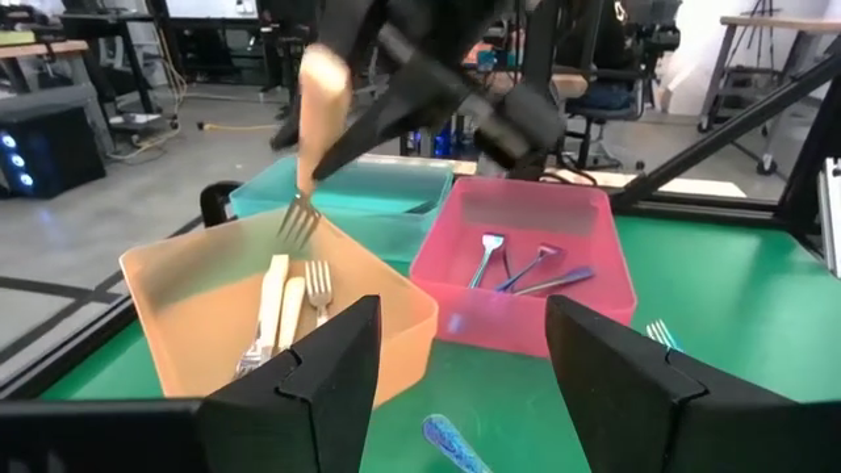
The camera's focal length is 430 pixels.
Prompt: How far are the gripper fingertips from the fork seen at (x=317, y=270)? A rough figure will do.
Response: 38 cm

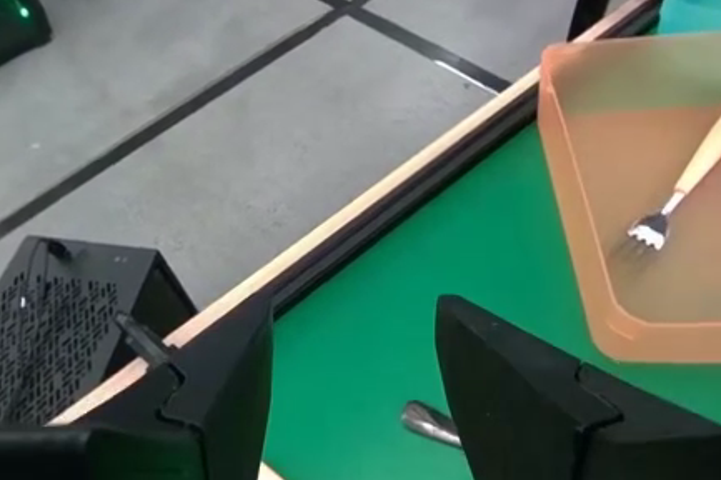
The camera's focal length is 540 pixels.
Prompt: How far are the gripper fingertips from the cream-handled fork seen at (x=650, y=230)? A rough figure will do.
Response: 37 cm

